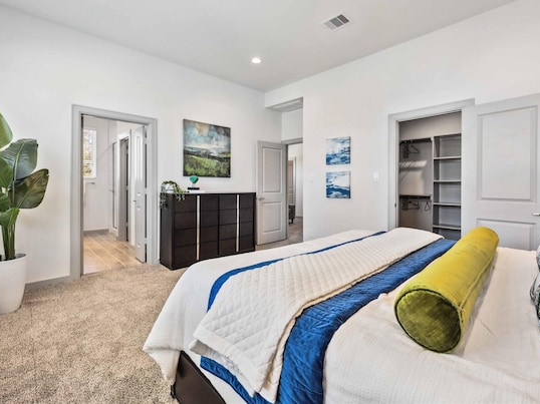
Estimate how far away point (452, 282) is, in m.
0.757
